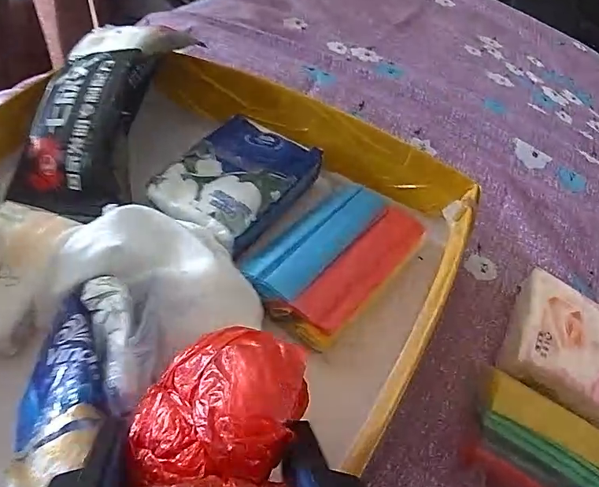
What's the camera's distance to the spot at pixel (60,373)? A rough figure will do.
Roughly 14 cm.

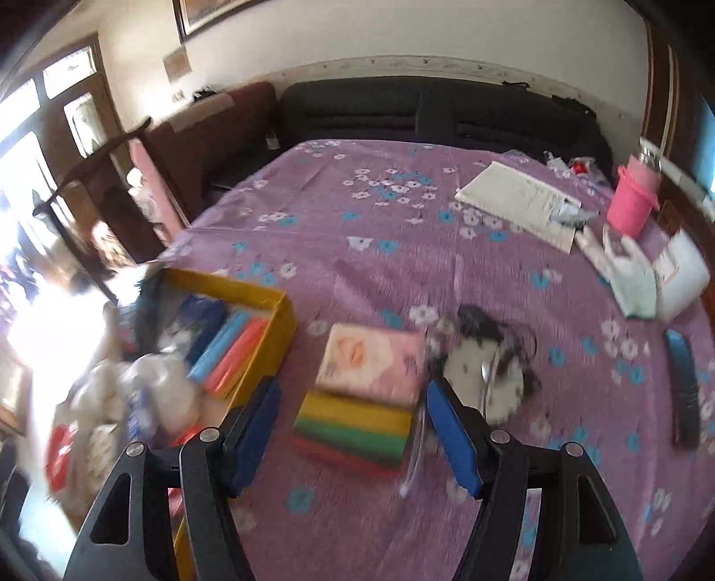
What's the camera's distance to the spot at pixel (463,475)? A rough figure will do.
Roughly 7 cm.

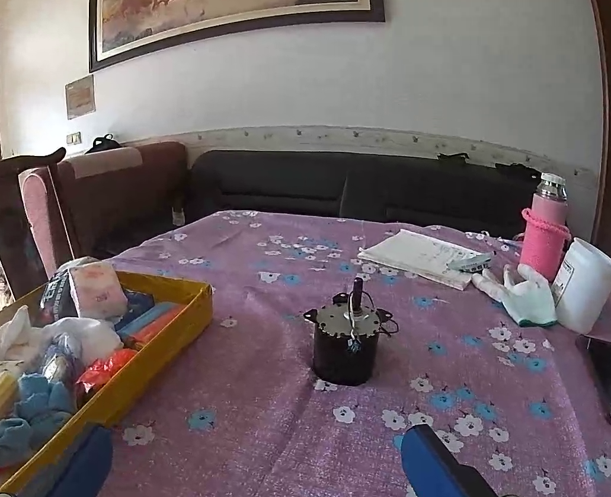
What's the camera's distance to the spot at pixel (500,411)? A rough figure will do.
Roughly 26 cm.

